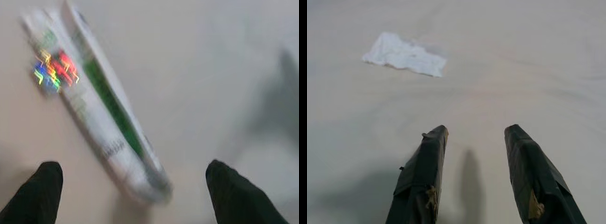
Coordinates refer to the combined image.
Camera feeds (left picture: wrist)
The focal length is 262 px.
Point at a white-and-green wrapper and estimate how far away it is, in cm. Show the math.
Position in the image: (94, 97)
Edges: (37, 9), (143, 203)
Apparent size = √((143 − 37)² + (203 − 9)²) = 221 px
Real size ≈ 13.5 cm
Depth = focal length × real size ÷ apparent size = 262 × 13.5 ÷ 221 = 16.0 cm
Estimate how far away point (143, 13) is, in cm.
17.8
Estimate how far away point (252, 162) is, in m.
0.162
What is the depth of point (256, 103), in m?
0.175
